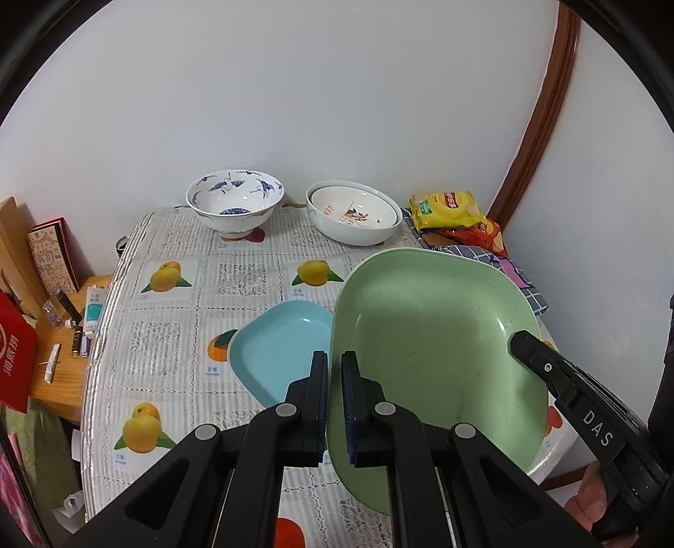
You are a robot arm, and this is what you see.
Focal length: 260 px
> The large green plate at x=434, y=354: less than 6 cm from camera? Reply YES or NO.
NO.
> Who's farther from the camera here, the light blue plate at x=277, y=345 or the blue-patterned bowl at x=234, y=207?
The farther one is the blue-patterned bowl.
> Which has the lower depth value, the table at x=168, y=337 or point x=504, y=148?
The table at x=168, y=337 is closer to the camera.
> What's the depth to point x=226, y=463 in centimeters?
Estimated at 6.1 cm.
